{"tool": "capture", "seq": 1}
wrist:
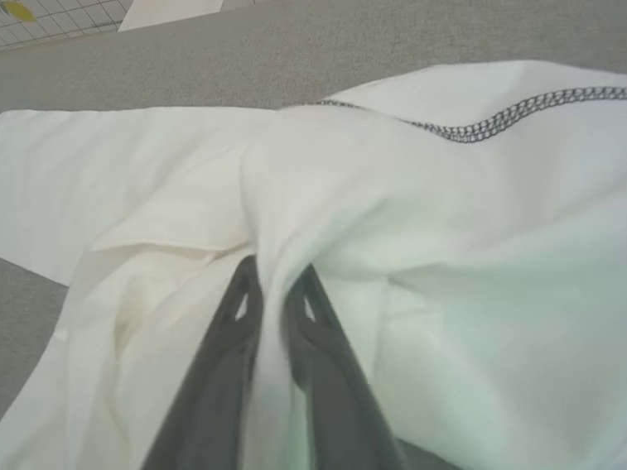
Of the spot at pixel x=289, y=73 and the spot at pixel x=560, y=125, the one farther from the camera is the spot at pixel x=289, y=73.
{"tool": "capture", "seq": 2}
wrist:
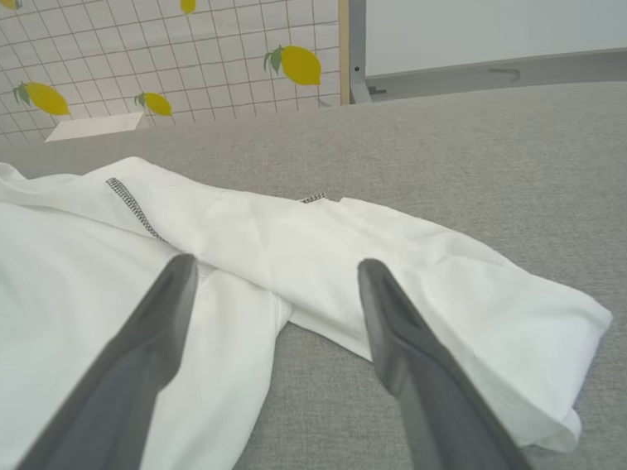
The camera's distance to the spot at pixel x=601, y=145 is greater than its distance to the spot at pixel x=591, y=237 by 7.3 centimetres.
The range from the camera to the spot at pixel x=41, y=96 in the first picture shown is 30.2 centimetres.
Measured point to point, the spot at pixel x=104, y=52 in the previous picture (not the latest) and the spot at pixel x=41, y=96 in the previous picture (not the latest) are 6.3 centimetres apart.
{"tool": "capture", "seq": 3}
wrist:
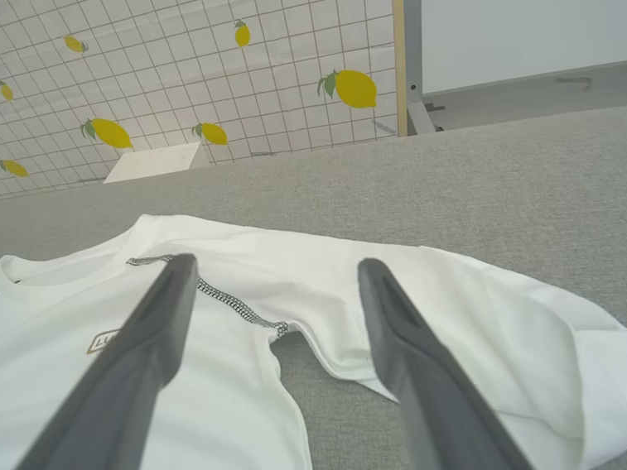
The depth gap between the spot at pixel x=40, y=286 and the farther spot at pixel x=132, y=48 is 48.9 centimetres.
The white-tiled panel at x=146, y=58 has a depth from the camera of 82.6 centimetres.
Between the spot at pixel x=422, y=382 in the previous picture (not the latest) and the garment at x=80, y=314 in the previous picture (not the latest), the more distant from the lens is the garment at x=80, y=314 in the previous picture (not the latest).
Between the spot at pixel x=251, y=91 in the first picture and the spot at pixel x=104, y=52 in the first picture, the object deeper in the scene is the spot at pixel x=104, y=52 in the first picture.
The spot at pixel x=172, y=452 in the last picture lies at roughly 21.2 centimetres from the camera.
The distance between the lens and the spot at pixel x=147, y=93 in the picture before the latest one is 88.6 centimetres.
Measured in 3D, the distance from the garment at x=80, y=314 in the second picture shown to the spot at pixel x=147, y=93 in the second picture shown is 78.9 centimetres.
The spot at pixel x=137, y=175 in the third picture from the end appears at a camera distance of 22.4 centimetres.
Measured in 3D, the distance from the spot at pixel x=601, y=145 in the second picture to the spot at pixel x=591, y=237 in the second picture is 11.5 centimetres.
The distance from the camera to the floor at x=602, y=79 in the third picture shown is 104.8 centimetres.
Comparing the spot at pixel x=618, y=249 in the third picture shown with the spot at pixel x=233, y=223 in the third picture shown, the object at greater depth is the spot at pixel x=233, y=223 in the third picture shown.
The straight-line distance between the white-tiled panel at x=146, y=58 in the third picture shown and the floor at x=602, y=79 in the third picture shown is 106.9 centimetres.
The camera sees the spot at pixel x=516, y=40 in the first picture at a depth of 22.4 centimetres.
